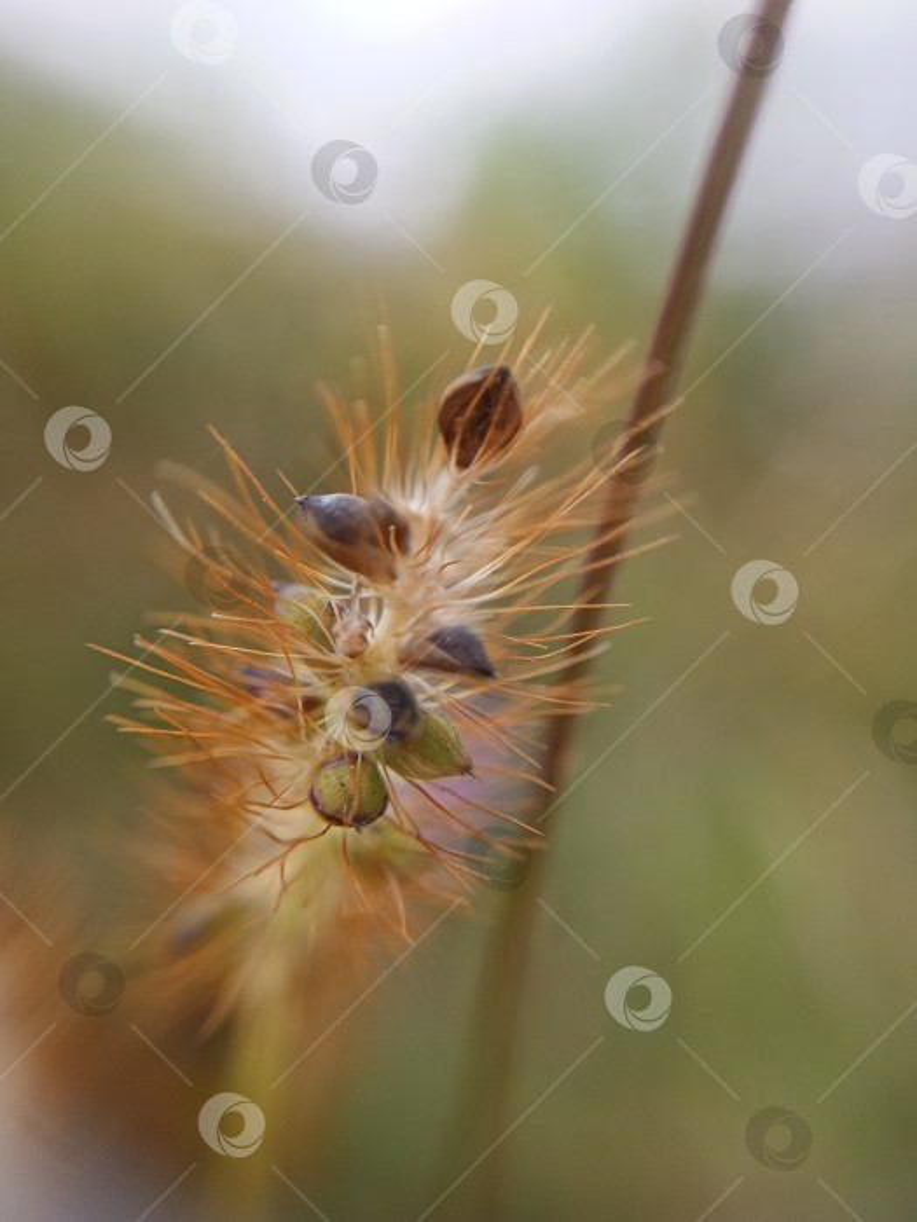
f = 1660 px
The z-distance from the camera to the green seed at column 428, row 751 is 1.7 inches.
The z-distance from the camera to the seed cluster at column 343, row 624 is 1.8 inches.
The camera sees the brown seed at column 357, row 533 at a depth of 1.7 inches.
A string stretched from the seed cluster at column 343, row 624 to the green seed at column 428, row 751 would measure 0.2 inches.
